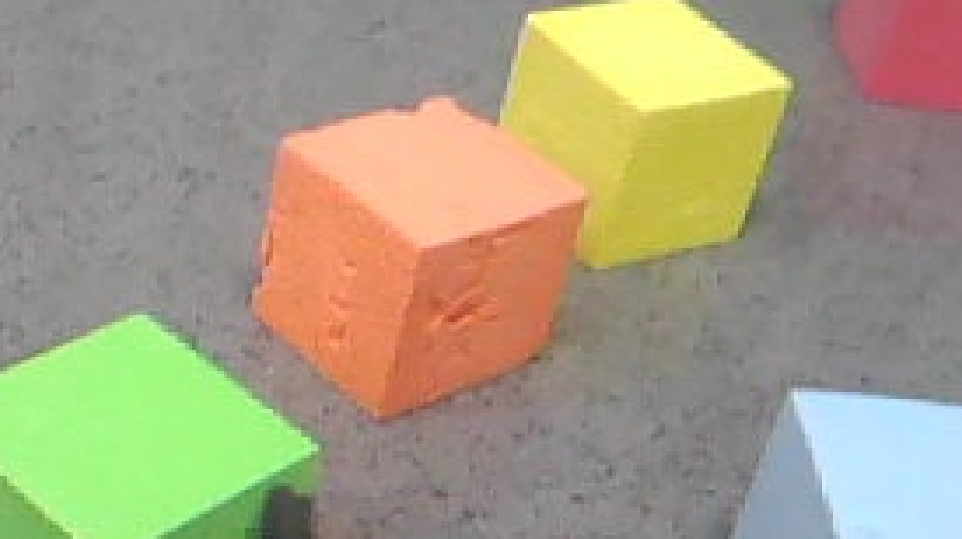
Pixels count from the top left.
- After rotating the image 180 degrees, does the green cube at (99, 477) appear to the left of the orange cube at (421, 239)?
- no
- Counting sideways only, which of the green cube at (99, 477) or the orange cube at (421, 239) sits farther from the right side of the frame?
- the green cube
